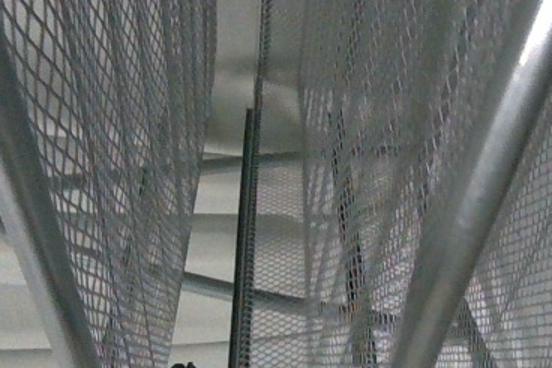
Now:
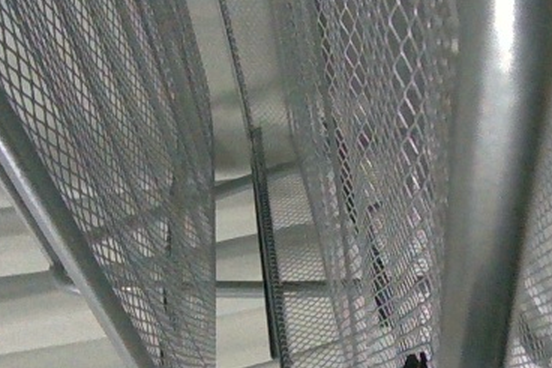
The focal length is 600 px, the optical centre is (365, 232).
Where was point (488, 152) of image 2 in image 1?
moved
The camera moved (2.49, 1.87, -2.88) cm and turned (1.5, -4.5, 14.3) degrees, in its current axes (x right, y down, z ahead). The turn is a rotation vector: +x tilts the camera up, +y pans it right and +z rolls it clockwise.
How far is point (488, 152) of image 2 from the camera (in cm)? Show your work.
Match in image 1: it moved, so can't triangulate
Depth ≈ 6.0 cm
